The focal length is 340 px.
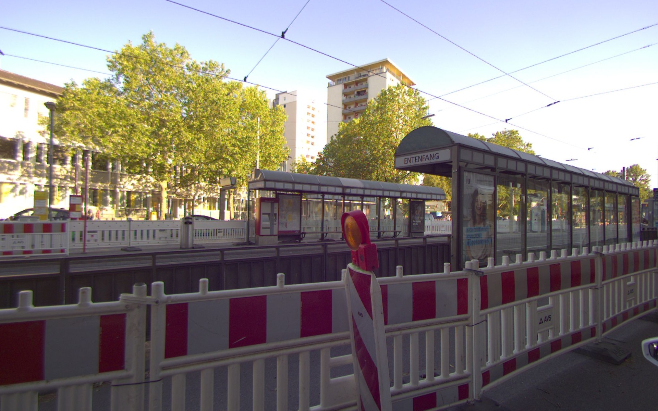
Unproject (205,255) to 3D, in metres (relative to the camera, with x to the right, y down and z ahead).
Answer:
(-4.13, 1.51, 11.09)

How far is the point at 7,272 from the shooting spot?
313 inches

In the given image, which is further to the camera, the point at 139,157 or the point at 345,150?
the point at 345,150

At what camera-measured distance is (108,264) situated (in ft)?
30.0

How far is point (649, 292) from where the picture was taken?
206 inches

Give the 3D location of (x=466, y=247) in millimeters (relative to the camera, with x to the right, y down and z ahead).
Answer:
(2657, 736, 6621)

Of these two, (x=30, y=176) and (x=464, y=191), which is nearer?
(x=464, y=191)

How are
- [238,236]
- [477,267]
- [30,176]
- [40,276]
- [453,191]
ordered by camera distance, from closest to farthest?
1. [453,191]
2. [477,267]
3. [40,276]
4. [238,236]
5. [30,176]

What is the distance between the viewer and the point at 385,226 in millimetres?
20061

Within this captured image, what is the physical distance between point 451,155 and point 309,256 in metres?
6.37

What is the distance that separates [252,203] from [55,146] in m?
29.5

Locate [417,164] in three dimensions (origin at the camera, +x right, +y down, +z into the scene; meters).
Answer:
(2.03, -0.99, 7.95)

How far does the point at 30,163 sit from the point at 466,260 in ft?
127

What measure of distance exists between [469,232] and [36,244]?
12.7 m

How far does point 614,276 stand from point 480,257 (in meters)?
2.76

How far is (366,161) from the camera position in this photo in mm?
47223

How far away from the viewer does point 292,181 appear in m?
14.2

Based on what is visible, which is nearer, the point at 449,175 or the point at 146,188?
the point at 449,175

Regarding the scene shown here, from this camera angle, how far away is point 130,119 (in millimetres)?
26855

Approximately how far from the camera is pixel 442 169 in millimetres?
8436

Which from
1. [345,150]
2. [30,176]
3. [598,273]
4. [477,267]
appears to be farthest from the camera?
[345,150]

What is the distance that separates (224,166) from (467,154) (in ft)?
95.1

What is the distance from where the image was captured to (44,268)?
9047mm
